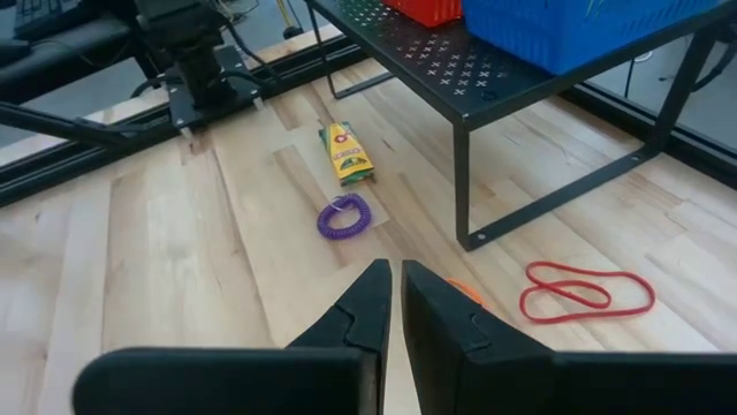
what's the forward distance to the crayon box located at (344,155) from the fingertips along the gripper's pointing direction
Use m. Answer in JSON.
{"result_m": 0.302}

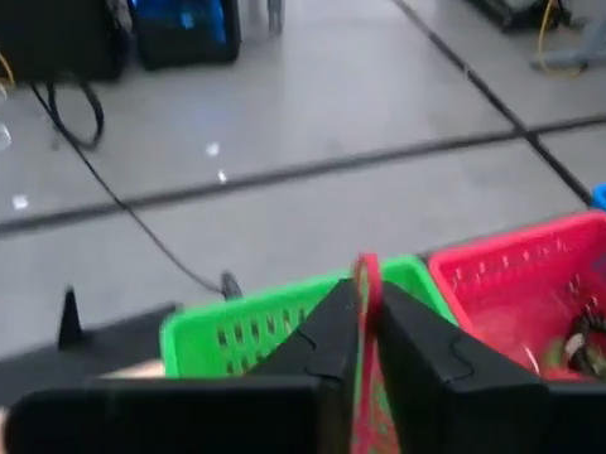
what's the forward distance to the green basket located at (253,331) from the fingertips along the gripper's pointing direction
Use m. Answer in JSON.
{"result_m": 0.055}

